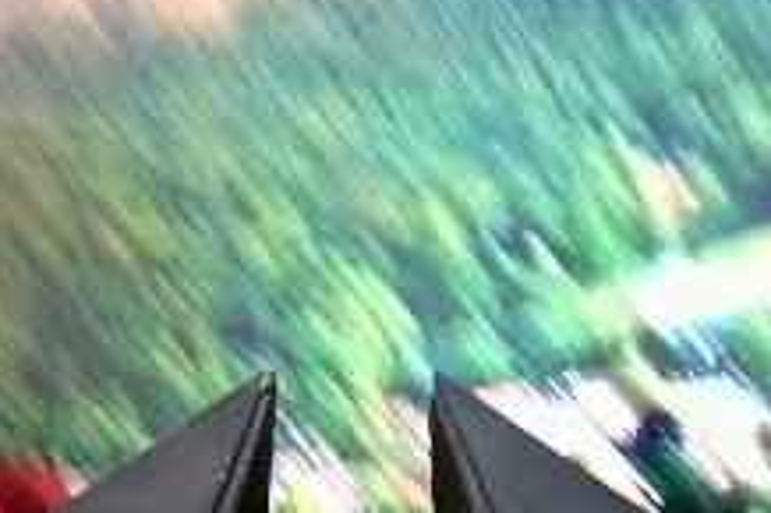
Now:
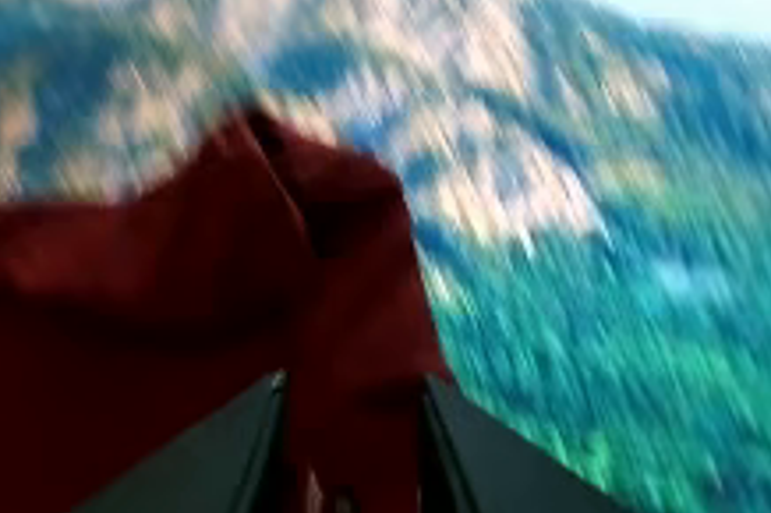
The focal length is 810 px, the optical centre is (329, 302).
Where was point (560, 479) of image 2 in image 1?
on the gripper
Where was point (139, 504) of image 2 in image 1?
on the gripper
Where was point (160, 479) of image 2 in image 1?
on the gripper
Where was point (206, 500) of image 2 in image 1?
on the gripper
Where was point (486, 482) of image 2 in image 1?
on the gripper
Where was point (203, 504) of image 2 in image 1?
on the gripper
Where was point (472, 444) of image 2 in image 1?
on the gripper
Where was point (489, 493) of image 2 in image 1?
on the gripper
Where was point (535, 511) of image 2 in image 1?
on the gripper
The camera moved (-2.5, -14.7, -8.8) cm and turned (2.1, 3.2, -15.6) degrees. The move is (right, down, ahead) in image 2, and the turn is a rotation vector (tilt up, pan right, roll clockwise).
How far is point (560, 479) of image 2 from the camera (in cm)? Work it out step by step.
Same point in image 1: it moves with the camera, so can't triangulate
Estimated depth: about 11.6 cm
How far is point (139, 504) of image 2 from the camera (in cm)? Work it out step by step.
Same point in image 1: it moves with the camera, so can't triangulate
Estimated depth: about 10.8 cm
